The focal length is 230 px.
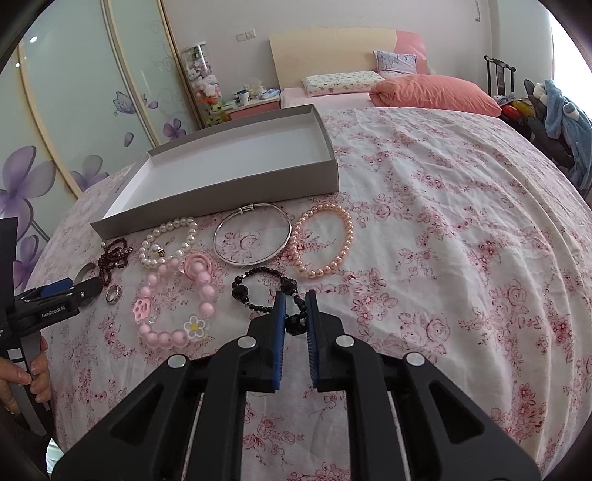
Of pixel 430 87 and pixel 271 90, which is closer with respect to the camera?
pixel 430 87

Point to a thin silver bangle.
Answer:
[252,239]

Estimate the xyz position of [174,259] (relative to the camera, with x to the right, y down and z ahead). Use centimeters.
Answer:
(-10.4, 1.6, 17.6)

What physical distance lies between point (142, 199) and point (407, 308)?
36.1 centimetres

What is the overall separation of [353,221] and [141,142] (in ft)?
5.31

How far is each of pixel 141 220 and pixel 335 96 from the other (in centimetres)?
160.6

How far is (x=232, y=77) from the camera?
170.8 cm

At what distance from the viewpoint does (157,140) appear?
1.32 meters

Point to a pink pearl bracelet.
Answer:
(322, 246)

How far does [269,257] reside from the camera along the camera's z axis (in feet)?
0.55

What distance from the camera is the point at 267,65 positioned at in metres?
1.65

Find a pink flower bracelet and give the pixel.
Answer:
[174,300]

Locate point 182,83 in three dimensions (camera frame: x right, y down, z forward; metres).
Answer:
(-1.082, -1.493, 1.599)

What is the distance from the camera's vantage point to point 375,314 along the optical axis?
0.13 m

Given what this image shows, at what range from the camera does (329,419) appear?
0.09 m

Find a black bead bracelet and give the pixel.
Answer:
(259, 285)

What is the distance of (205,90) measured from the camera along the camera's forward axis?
63.67 inches

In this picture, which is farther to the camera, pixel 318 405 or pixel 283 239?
pixel 283 239

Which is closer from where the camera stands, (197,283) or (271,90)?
(197,283)

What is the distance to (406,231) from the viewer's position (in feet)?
0.54

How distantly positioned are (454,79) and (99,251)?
162.6 cm
